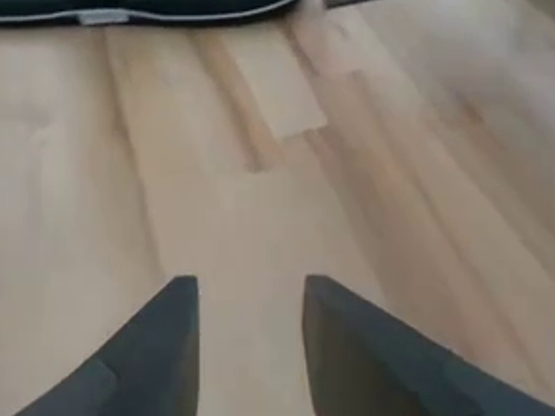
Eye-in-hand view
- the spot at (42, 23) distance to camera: 513 millimetres
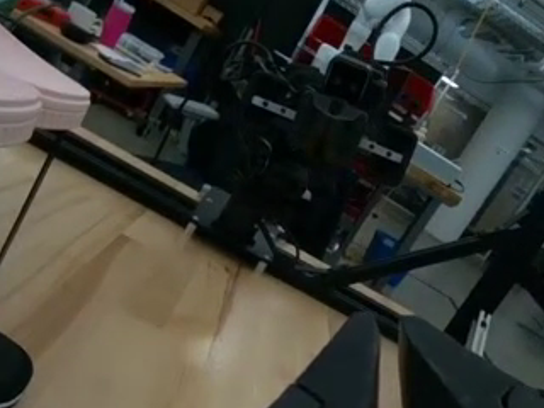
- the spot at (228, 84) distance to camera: 881 millimetres
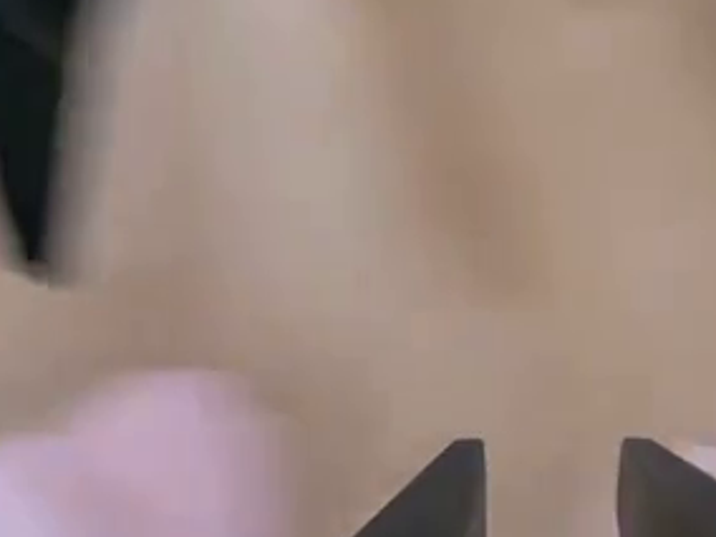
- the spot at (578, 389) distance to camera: 266 millimetres
